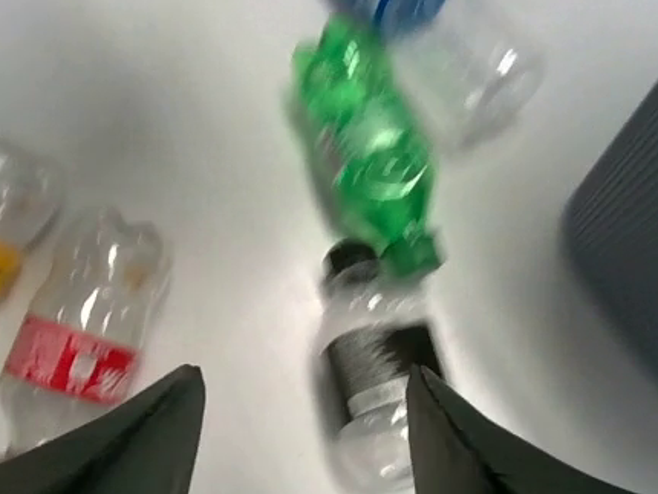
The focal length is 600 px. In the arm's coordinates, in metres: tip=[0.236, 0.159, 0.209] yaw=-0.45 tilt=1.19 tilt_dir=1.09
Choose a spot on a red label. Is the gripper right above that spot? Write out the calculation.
Red label: pixel (58, 358)
Where the gripper would land: (298, 448)
Offset right in the image ≈ -0.118 m
Offset up in the image ≈ 0.037 m
Image right, in the arm's axes = (cos(yaw), sin(yaw)) = (cos(-0.45), sin(-0.45)) = (0.900, -0.435)
Image up, in the arm's axes = (-sin(yaw), cos(yaw)) = (0.435, 0.900)
Move = offset right · image right + offset up · image up = -0.118 · (0.900, -0.435) + 0.037 · (0.435, 0.900) = (-0.090, 0.085) m
New position = tip + move = (0.236, 0.159) + (-0.090, 0.085) = (0.146, 0.244) m
Length of the move = √((-0.090)² + 0.085²) = 0.124 m
Lined up (within 0.02 m)? 0.124 ≥ 0.02, so no
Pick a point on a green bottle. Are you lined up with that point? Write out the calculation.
Green bottle: pixel (371, 156)
Where the gripper would land: (298, 448)
Offset right in the image ≈ 0.037 m
Offset up in the image ≈ 0.152 m
Image right, in the arm's axes = (cos(yaw), sin(yaw)) = (cos(-0.45), sin(-0.45)) = (0.900, -0.435)
Image up, in the arm's axes = (-sin(yaw), cos(yaw)) = (0.435, 0.900)
Move = offset right · image right + offset up · image up = 0.037 · (0.900, -0.435) + 0.152 · (0.435, 0.900) = (0.099, 0.121) m
New position = tip + move = (0.236, 0.159) + (0.099, 0.121) = (0.335, 0.280) m
Length of the move = √(0.099² + 0.121²) = 0.156 m
Lined up (within 0.02 m)? 0.156 ≥ 0.02, so no
